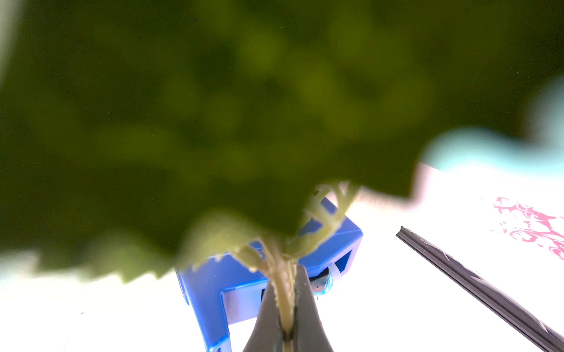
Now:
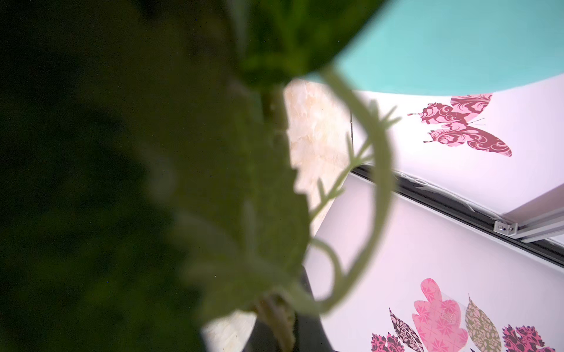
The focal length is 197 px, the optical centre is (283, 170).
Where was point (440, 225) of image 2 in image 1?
[500, 331]
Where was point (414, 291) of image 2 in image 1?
out of view
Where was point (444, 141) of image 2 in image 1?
[521, 236]
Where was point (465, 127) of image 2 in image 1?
[552, 229]
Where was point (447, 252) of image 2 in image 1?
out of view
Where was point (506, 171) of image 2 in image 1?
out of view
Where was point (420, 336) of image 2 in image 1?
out of view
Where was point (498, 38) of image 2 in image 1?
out of view
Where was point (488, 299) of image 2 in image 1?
out of view
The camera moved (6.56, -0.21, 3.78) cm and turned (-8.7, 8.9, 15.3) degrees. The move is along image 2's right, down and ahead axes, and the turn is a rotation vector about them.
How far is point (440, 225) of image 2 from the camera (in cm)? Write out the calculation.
In image 1: (500, 331)
Lens distortion: small, but non-square pixels can throw off triangulation
Estimated depth ≈ 56.2 cm
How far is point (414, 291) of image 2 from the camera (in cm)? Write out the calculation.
In image 1: out of view, so can't triangulate
Estimated depth ≈ 51.5 cm
